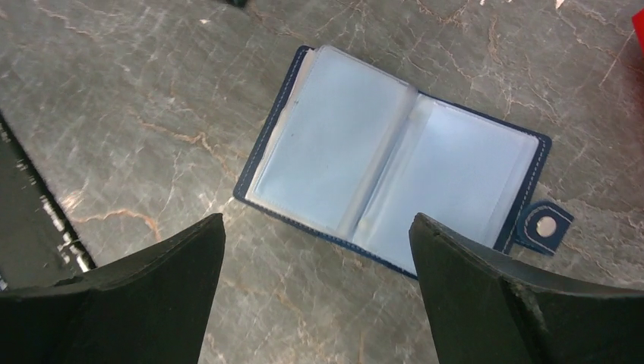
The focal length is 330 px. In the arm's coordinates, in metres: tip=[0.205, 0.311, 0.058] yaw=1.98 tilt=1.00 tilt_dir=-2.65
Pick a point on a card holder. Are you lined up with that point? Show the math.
Card holder: pixel (395, 159)
Where the gripper would land if it went straight down: (326, 219)
Gap right in the image ≈ 0.039 m
Gap up in the image ≈ 0.033 m
Image right, in the arm's axes = (cos(yaw), sin(yaw)) = (cos(1.98), sin(1.98)) = (-0.398, 0.917)
Image up, in the arm's axes = (-sin(yaw), cos(yaw)) = (-0.917, -0.398)
Move = gap right · image right + gap up · image up = 0.039 · (-0.398, 0.917) + 0.033 · (-0.917, -0.398) = (-0.046, 0.023) m
New position = tip + move = (0.205, 0.311) + (-0.046, 0.023) = (0.159, 0.334) m
Distance to move = √((-0.046)² + 0.023²) = 0.051 m
Lined up (within 0.02 m)? 0.051 ≥ 0.02, so no
